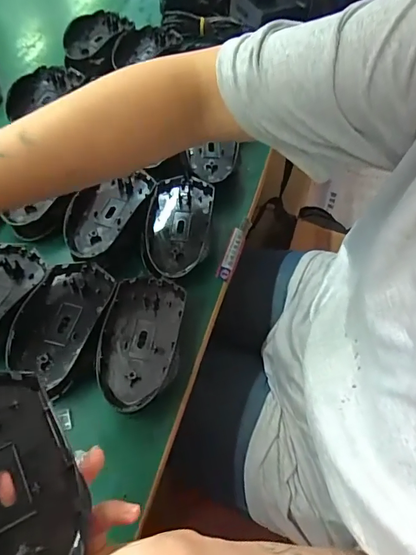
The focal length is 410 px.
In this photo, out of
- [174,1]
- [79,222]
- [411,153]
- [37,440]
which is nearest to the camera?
[37,440]

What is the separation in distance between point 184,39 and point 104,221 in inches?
13.32

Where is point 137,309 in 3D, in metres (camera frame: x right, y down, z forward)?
(-0.061, 0.028, 0.359)

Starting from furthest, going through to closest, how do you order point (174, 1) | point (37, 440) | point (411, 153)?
point (174, 1) → point (411, 153) → point (37, 440)

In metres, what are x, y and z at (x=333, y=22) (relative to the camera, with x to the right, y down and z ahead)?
(0.078, -0.158, 0.245)

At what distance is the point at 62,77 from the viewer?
501 millimetres

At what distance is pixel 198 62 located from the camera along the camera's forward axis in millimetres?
310

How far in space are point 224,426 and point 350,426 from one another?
27.0 centimetres

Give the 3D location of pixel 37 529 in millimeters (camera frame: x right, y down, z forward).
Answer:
(-82, 122, 203)

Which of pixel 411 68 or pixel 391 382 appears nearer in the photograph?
pixel 411 68

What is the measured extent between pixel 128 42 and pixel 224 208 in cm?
29.4

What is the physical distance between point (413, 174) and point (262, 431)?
308 mm

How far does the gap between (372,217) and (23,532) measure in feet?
1.06

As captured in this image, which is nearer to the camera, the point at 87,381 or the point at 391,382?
the point at 391,382

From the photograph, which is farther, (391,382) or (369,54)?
(391,382)

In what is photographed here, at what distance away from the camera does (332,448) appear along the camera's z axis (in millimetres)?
306

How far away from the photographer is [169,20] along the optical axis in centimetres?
58.3

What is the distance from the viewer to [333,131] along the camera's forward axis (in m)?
0.27

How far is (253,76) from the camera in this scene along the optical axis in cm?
27.1

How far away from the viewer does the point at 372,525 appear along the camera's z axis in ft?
0.87

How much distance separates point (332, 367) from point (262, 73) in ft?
0.83

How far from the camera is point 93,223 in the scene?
40.0 cm

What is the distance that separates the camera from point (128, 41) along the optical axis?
21.48 inches
